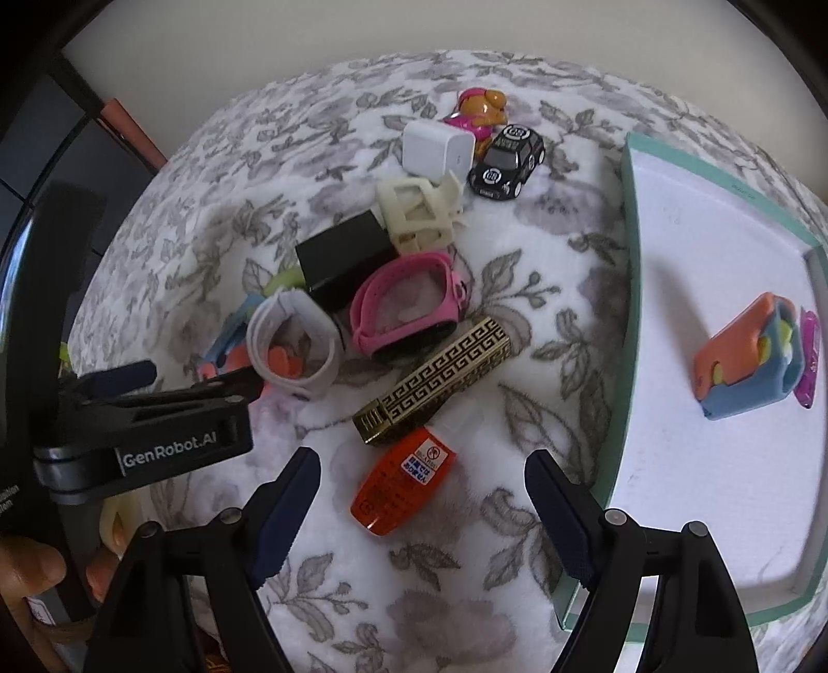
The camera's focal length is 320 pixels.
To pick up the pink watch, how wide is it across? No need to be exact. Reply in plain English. About 6 centimetres.
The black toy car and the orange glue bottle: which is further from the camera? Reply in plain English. The black toy car is further away.
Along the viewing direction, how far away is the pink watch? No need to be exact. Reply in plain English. I'd estimate 15 centimetres.
